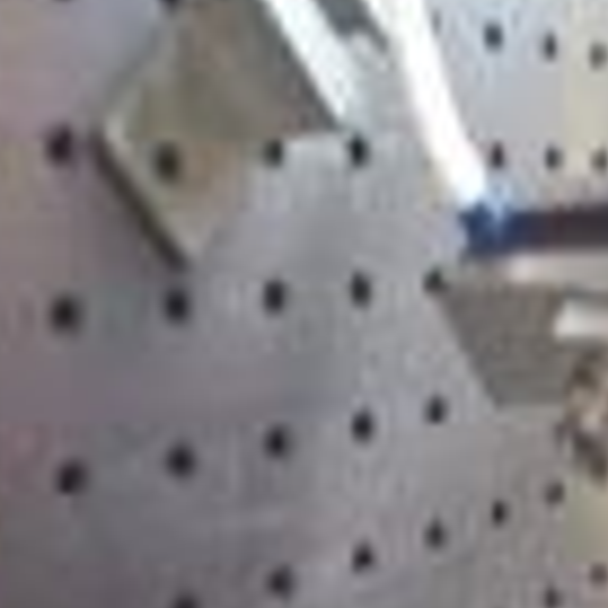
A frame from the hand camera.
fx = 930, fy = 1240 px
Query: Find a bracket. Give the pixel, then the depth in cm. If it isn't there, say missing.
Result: (259, 39), 17.3 cm
